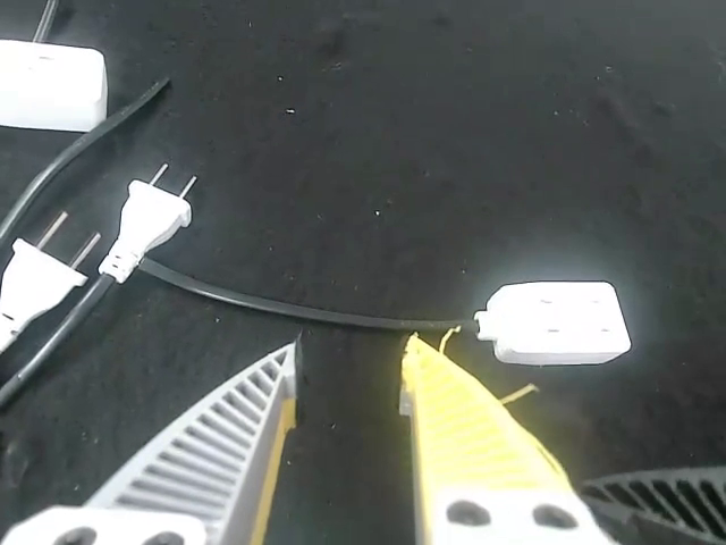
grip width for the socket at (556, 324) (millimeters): 33
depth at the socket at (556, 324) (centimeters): 20.5
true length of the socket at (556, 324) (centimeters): 5.8
